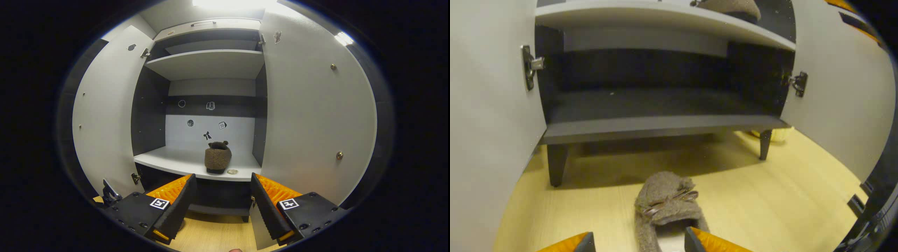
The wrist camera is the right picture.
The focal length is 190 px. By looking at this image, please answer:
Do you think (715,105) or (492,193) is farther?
(715,105)

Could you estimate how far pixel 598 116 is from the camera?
0.28 meters

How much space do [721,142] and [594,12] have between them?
1.467 feet

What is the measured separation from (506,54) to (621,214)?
0.29 metres

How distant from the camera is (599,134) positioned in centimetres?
23.8

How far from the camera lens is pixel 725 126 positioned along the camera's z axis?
0.31m

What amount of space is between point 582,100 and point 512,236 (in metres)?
0.33

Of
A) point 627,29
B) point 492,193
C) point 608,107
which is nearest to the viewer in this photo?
point 492,193

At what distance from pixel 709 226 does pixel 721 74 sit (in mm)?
492

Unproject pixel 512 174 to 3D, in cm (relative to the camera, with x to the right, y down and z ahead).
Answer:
(-16.4, 5.4, 12.6)

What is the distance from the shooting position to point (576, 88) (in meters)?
0.42

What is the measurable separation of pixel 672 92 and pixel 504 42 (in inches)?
15.20

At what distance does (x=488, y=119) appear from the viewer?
0.305 ft

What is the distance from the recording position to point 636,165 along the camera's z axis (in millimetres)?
365

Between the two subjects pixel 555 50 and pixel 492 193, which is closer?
pixel 492 193

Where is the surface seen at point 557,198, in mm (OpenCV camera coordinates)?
(-199, 143, 245)

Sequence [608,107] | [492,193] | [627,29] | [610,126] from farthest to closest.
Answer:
1. [627,29]
2. [608,107]
3. [610,126]
4. [492,193]

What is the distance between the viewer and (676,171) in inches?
14.23

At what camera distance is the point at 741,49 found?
490 millimetres

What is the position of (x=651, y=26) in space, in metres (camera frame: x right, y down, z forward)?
(-0.038, -0.270, 0.373)

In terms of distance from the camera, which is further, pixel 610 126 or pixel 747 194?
pixel 747 194

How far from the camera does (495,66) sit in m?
0.10

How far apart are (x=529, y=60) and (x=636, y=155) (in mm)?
307
